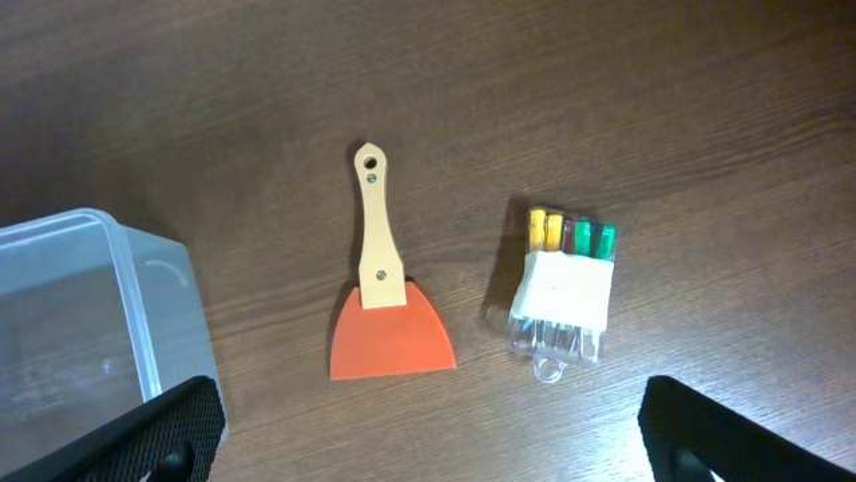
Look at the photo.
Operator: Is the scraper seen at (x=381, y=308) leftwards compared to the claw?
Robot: Yes
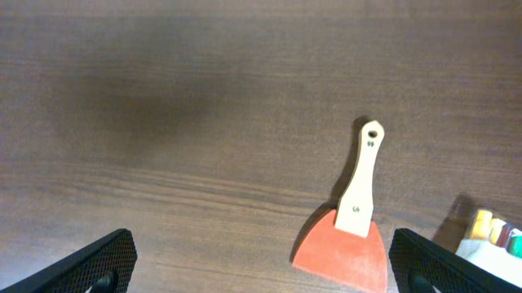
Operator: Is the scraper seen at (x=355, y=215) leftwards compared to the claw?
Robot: No
